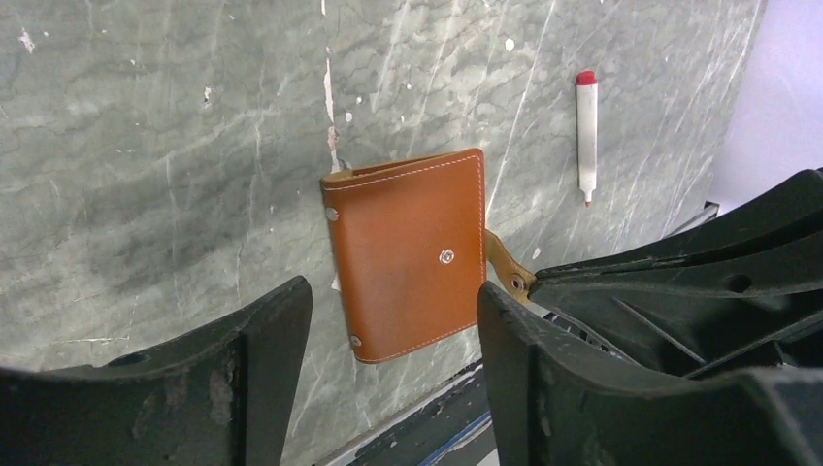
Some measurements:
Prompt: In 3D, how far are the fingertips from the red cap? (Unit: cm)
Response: 22.3 centimetres

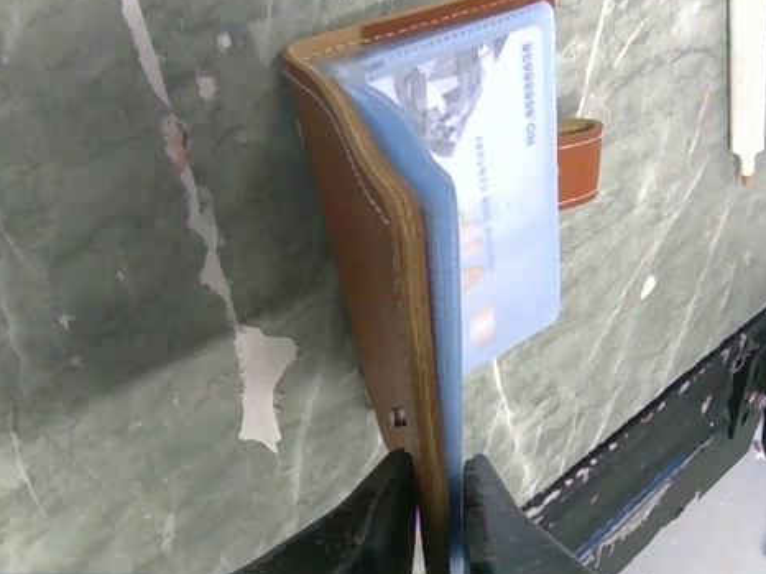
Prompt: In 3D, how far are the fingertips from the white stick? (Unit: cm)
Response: 20.5 centimetres

